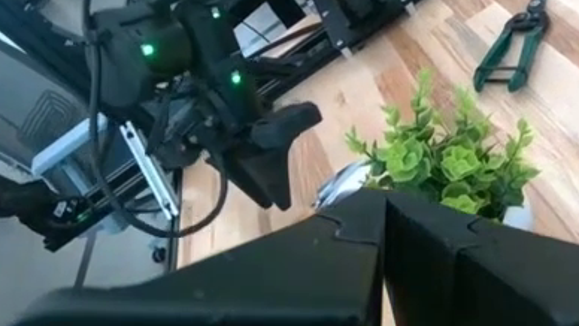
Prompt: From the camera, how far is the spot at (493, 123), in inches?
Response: 17.6 in

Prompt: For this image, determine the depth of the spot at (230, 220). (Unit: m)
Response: 0.612 m

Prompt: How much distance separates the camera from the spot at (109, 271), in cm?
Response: 244.4 cm

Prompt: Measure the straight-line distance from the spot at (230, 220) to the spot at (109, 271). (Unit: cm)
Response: 203.7 cm

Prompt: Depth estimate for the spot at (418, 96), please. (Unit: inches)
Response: 12.1 in

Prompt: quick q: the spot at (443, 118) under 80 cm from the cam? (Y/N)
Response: Y

